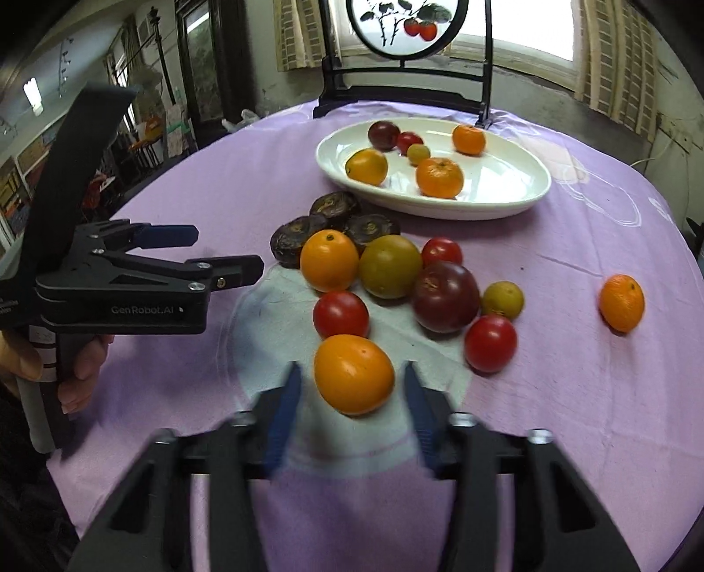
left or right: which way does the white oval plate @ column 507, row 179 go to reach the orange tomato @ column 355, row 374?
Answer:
left
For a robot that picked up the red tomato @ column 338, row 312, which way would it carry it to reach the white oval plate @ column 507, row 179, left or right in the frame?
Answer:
right
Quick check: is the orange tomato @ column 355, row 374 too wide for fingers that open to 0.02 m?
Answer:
yes
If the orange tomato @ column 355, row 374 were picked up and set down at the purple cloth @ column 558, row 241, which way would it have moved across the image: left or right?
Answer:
right
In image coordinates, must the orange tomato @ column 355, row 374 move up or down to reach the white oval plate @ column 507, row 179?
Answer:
up
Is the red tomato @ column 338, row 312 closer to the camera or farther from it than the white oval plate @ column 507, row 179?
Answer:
closer
